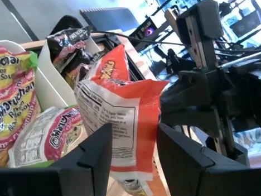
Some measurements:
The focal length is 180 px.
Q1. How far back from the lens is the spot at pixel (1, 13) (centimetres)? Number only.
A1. 132.4

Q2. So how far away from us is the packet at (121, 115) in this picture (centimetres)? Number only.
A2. 10.6

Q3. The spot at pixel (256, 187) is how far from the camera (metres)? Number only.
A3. 0.040

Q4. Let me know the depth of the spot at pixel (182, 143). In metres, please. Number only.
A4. 0.079

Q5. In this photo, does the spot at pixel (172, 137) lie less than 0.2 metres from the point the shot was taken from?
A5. yes

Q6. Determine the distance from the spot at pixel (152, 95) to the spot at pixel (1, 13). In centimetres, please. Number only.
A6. 171.1

